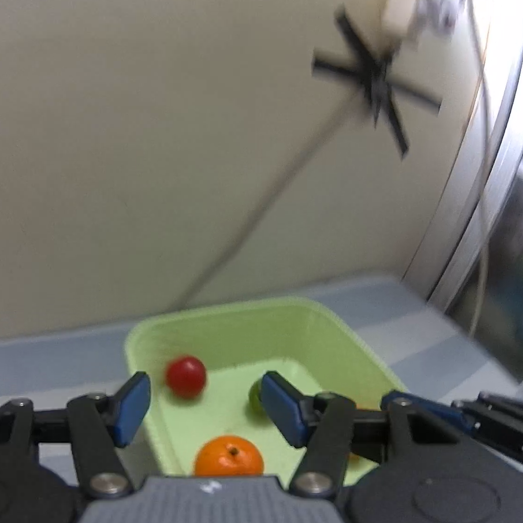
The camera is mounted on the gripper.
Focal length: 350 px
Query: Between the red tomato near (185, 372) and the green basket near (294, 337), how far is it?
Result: 4 inches
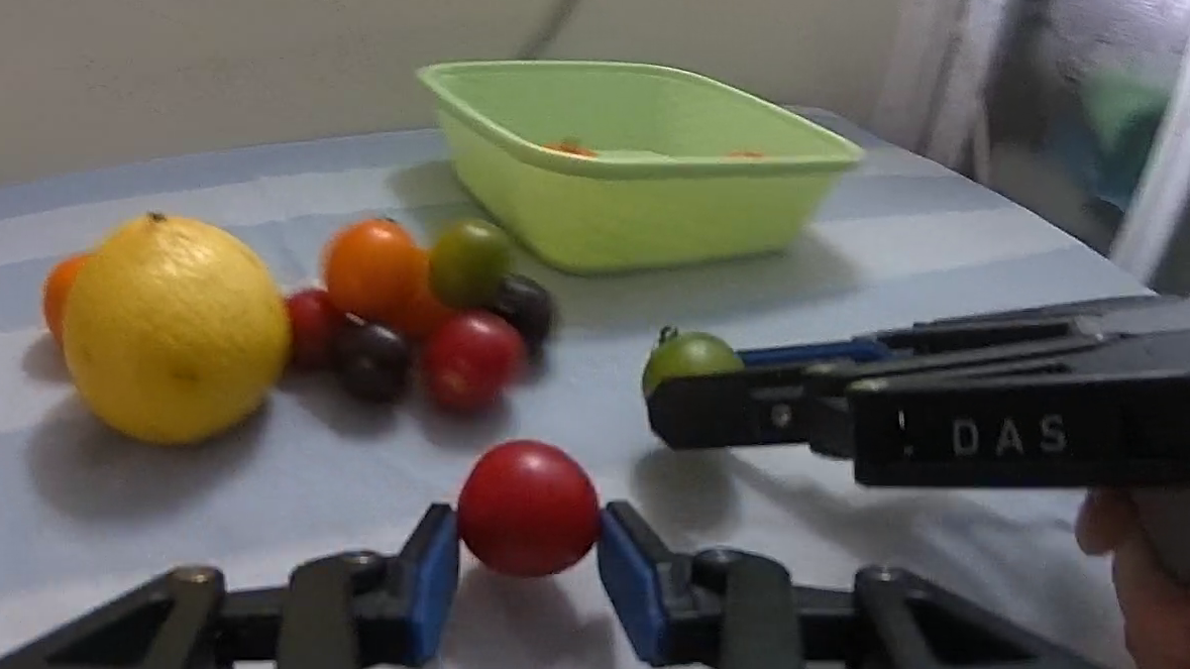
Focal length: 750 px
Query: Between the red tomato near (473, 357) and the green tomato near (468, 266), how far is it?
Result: 1 inch
